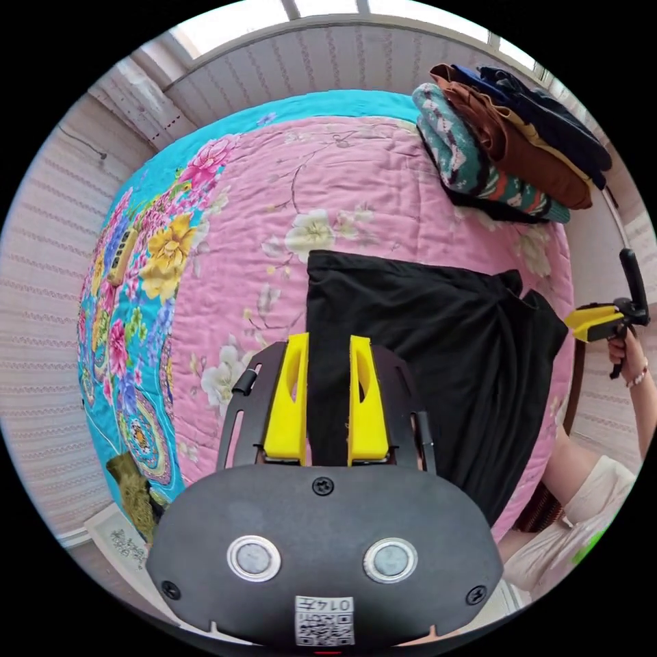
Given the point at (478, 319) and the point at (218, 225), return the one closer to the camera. the point at (478, 319)
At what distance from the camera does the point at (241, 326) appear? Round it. around 33 cm
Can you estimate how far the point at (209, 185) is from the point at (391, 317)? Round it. around 62 cm
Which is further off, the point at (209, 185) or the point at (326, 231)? the point at (209, 185)
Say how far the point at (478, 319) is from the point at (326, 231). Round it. around 30 cm
